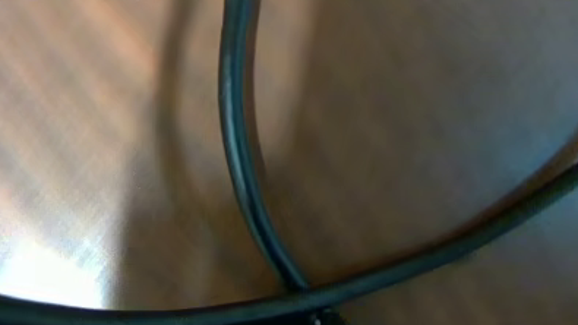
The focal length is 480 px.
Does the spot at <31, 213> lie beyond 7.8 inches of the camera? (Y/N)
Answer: N
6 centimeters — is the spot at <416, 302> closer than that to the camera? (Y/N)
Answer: N
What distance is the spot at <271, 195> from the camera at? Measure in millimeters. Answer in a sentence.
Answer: From the lens, the spot at <271, 195> is about 95 millimeters away.
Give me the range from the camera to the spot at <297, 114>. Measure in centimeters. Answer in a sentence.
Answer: The spot at <297, 114> is at a depth of 9.7 centimeters.
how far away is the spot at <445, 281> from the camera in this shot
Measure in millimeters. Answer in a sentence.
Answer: The spot at <445, 281> is at a depth of 102 millimeters.
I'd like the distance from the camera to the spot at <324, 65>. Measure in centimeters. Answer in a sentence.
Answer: Along the camera's viewing axis, the spot at <324, 65> is 9.9 centimeters out.
